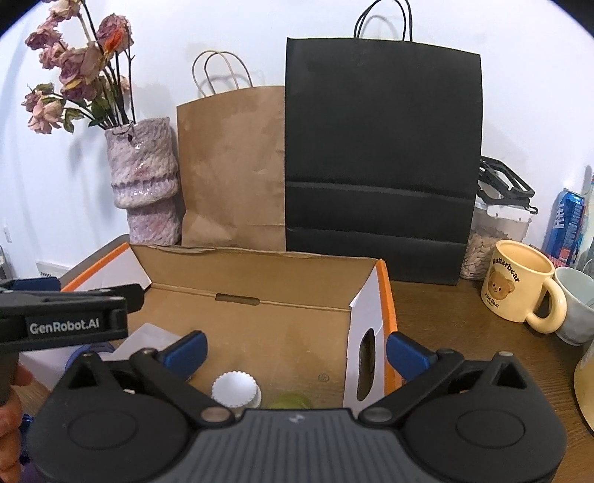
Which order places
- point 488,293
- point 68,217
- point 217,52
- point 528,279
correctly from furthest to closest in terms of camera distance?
1. point 68,217
2. point 217,52
3. point 488,293
4. point 528,279

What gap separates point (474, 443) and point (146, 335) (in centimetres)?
25.1

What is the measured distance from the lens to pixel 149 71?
1.291 feet

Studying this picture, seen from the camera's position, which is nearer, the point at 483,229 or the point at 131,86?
the point at 483,229

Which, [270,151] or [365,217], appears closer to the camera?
[365,217]

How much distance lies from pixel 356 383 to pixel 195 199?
1.327 ft

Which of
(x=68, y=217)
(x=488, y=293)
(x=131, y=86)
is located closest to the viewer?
(x=488, y=293)

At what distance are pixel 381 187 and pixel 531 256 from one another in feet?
0.808

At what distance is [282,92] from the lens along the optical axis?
34.9cm

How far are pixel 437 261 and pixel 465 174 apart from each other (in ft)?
0.415

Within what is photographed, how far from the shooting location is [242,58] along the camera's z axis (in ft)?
1.200

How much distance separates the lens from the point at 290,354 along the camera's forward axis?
0.260 meters

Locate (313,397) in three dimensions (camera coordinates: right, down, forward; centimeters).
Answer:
(1.3, 10.9, 21.6)

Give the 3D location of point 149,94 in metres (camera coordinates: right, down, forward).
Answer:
(-0.304, -0.355, 0.419)

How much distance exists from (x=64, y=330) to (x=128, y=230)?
0.619m

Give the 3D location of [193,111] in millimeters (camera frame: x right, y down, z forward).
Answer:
(-178, -267, 390)

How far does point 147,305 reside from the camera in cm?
32.5

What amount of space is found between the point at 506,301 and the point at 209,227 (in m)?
0.467

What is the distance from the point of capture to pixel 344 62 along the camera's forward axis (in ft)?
0.873

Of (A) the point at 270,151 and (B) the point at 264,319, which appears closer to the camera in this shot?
(B) the point at 264,319

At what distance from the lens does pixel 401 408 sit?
5.8 centimetres

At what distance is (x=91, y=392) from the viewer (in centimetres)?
5.2

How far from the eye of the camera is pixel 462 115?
0.833ft
